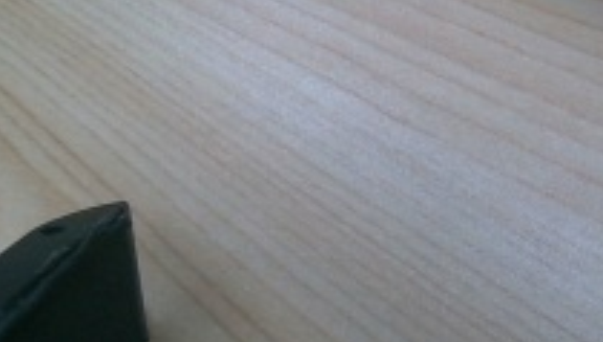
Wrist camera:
The spot at pixel (228,268) sits 10.7 cm from the camera.
The spot at pixel (87,145) sits 12.2 cm from the camera.
Seen from the camera, the spot at pixel (173,334) lies at a depth of 10.4 cm.
Comparing the spot at pixel (435,216) with the spot at pixel (61,7), the object at greater depth is the spot at pixel (61,7).
